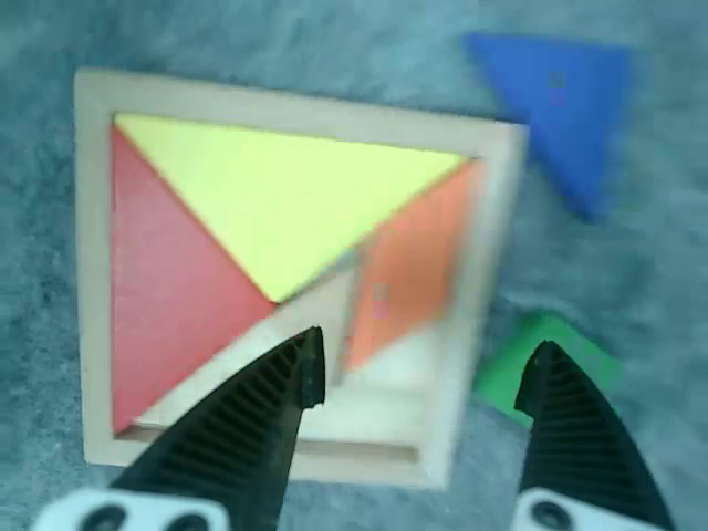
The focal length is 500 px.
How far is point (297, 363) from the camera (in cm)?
11.2
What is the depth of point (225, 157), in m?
0.154
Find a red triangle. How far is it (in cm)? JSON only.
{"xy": [167, 287], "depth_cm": 16.2}
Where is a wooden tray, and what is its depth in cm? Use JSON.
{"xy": [95, 277], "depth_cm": 16.2}
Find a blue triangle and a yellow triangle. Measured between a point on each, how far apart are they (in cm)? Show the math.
Blue triangle: at (565, 100), depth: about 15.2 cm
Yellow triangle: at (293, 198), depth: about 15.8 cm
Gap across the image: about 8.7 cm
Depth gap = 15.8 - 15.2 = 0.6 cm
Straight-line distance = sqrt(gap across the image^2 + depth gap^2) = sqrt(8.7^2 + 0.6^2) = 8.7 cm
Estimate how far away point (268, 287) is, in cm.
16.3
